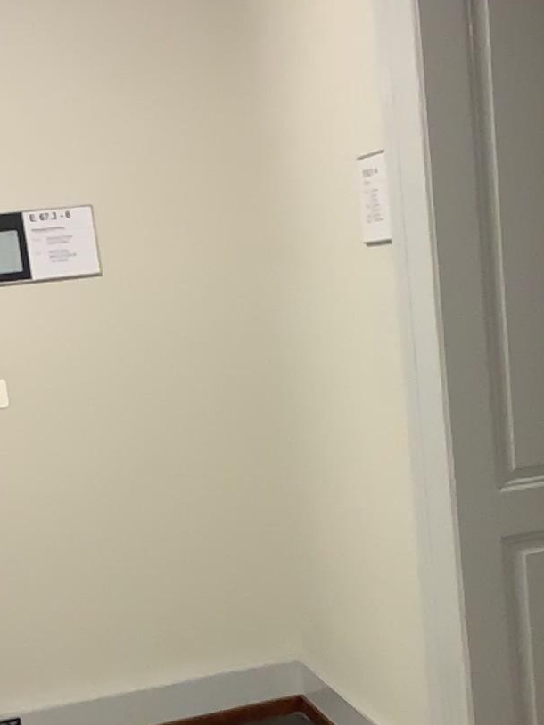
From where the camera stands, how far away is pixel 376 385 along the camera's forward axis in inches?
142

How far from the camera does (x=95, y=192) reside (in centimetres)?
449

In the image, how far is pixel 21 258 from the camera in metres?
4.41

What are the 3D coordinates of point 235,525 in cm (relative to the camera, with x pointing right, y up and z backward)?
(-12, -54, -469)

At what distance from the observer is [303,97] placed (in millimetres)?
4022

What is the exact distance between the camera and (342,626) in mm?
4154

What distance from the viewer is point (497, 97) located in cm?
321

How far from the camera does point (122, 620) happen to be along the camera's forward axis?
4.57 meters

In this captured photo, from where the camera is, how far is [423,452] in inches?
128

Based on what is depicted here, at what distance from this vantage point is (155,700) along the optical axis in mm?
4582
